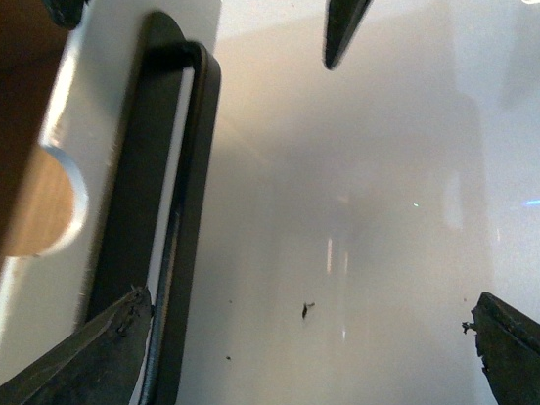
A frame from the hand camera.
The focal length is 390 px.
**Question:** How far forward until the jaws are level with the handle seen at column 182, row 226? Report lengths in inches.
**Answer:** 2.3 inches

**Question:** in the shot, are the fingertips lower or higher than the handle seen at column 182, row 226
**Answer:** lower

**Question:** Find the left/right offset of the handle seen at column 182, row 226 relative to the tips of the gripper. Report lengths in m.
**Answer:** 0.046 meters to the left

